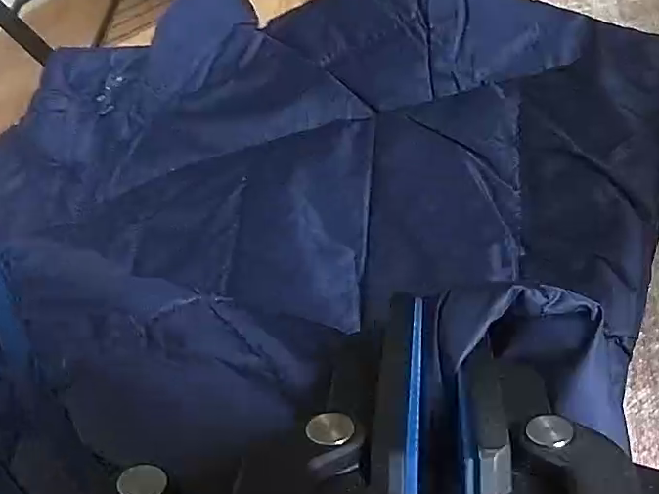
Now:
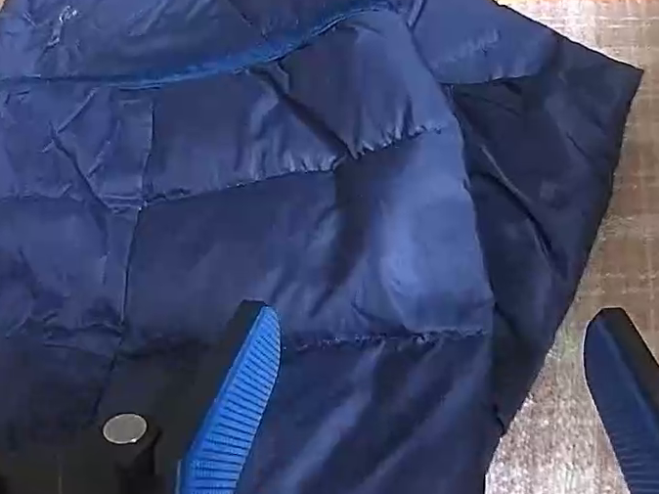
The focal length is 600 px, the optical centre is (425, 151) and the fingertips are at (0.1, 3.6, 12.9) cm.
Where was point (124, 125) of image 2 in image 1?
[215, 177]
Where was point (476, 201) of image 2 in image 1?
[561, 176]
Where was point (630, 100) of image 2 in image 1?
out of view
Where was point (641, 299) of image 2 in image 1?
out of view
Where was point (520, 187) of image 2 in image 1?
[597, 156]
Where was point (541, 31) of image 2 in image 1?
[574, 18]
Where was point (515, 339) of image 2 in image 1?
[624, 284]
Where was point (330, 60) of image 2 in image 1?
[400, 81]
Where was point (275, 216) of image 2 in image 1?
[382, 231]
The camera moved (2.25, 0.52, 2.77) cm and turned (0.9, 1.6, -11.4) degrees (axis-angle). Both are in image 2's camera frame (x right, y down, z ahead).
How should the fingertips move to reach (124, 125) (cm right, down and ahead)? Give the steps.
In image 1: (215, 177)
Lens distortion: too large to triangulate
Depth by eye ≈ 22.5 cm
Right of the camera ≈ -12.4 cm
Down from the camera ≈ -1.1 cm
From the fingertips = (right, down, depth) − fingertips = (-12.4, -1.1, 22.5) − (0.1, 3.6, 12.9) = (-12.5, -4.7, 9.6) cm
Between the fingers? no
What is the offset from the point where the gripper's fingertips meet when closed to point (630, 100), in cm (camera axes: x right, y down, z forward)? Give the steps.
In image 1: out of view, so can't triangulate
Depth by eye ≈ 17.7 cm
Right of the camera ≈ 6.3 cm
Down from the camera ≈ -1.6 cm
From the fingertips = (right, down, depth) − fingertips = (6.3, -1.6, 17.7) − (0.1, 3.6, 12.9) = (6.2, -5.2, 4.8) cm
Between the fingers? no
